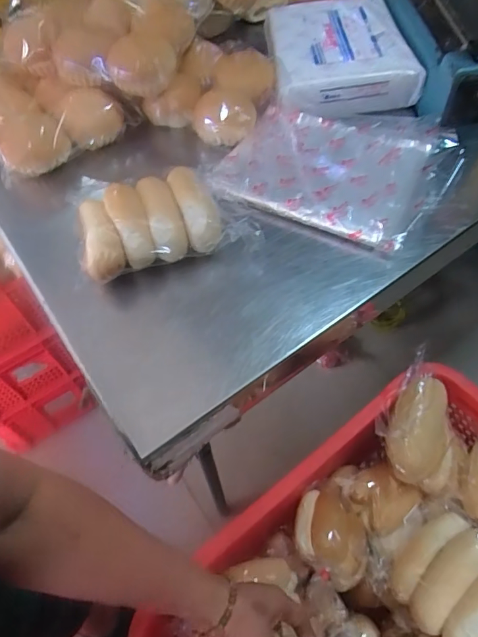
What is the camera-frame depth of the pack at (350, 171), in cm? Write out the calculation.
Edge pixels: (208, 182), (463, 150)
Real span parallel to the image plane ≈ 32.2 cm
Apparent span = √((463 − 208)² + (182 − 150)²) = 257 px
Focal length ≈ 450 px
Depth = focal length × real span / apparent span = 450 × 32.2 / 257 = 56.4 cm
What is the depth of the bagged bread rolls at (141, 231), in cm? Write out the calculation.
Edge pixels: (82, 241), (217, 204)
Real span parallel to the image plane ≈ 15.7 cm
Apparent span = √((217 − 82)² + (241 − 204)²) = 140 px
Depth = focal length × real span / apparent span = 450 × 15.7 / 140 = 50.5 cm
